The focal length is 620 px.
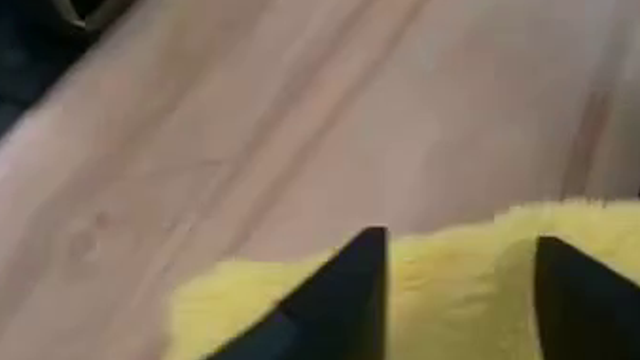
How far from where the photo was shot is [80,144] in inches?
6.47

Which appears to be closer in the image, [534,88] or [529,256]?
[529,256]

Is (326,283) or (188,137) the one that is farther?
(188,137)

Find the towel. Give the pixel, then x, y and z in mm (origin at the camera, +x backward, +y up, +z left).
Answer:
[476,345], at (-118, -32, -31)

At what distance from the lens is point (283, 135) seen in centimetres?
16.7

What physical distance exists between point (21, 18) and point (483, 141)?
0.408ft

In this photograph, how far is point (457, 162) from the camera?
0.542ft

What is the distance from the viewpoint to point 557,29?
187mm

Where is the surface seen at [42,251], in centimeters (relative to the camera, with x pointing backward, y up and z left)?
(-15.2, -1.6, 6.3)

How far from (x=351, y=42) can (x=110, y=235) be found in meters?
0.084

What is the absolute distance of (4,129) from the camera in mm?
165

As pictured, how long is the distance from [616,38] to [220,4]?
125 millimetres

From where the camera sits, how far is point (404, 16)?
0.612ft

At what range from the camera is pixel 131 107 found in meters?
0.169

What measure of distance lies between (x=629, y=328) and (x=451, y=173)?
0.098 meters

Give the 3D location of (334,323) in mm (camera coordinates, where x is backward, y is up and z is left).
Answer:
(-71, -16, -2)

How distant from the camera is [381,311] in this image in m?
0.087

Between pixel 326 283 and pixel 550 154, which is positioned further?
pixel 550 154
